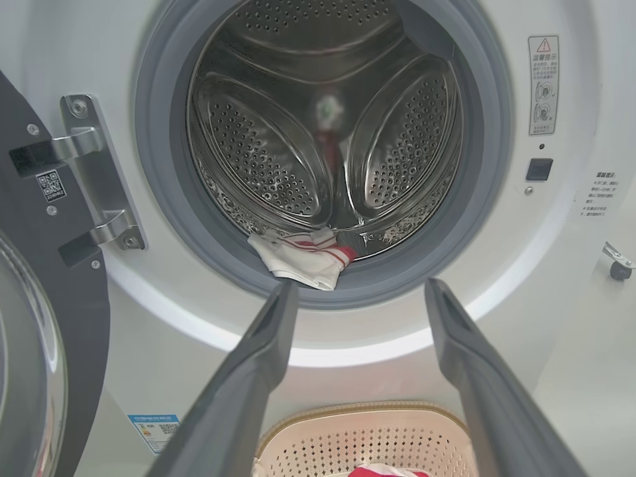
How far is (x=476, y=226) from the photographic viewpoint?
0.31 m

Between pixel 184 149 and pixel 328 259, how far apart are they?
197mm

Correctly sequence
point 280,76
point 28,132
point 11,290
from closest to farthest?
point 11,290
point 28,132
point 280,76

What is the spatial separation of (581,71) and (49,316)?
15.23 inches

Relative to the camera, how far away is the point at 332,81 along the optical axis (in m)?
0.53

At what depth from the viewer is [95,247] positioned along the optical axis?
27.7cm

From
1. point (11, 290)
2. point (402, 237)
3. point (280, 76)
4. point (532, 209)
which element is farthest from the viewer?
point (280, 76)

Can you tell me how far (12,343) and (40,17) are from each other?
0.690 feet

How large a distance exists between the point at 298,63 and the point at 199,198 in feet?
1.02

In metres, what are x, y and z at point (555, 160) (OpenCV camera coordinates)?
(0.219, -0.072, 0.275)

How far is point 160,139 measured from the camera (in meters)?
0.28

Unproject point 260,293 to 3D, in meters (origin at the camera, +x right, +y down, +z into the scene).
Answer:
(-0.060, 0.060, 0.353)

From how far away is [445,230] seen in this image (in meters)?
0.33

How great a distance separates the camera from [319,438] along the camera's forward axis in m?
0.43

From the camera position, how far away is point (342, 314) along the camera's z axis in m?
0.37

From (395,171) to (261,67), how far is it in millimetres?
299

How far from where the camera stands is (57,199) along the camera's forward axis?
24.0 centimetres

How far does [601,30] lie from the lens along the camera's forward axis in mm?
208

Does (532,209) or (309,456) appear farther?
(309,456)

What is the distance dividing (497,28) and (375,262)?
0.26m

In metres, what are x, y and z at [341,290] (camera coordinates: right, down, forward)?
(0.026, 0.059, 0.360)

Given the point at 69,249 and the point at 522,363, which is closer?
the point at 69,249

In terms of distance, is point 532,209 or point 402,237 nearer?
point 532,209
